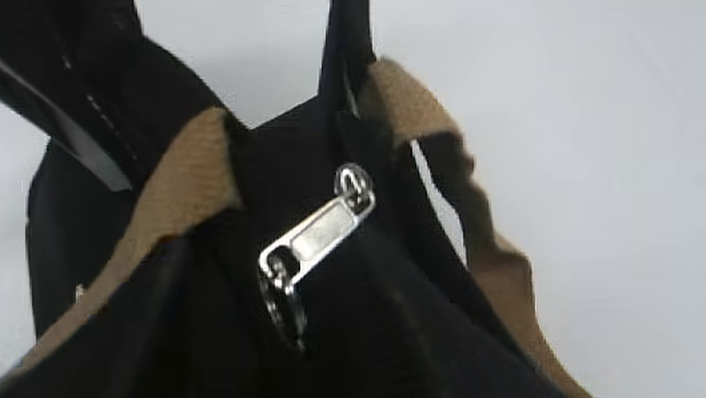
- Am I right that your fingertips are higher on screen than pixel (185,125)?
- No.
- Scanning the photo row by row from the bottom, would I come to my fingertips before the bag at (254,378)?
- No.
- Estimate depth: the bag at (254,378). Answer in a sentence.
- Its depth is about 126 millimetres.
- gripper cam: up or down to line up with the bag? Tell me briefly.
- In the picture, down.
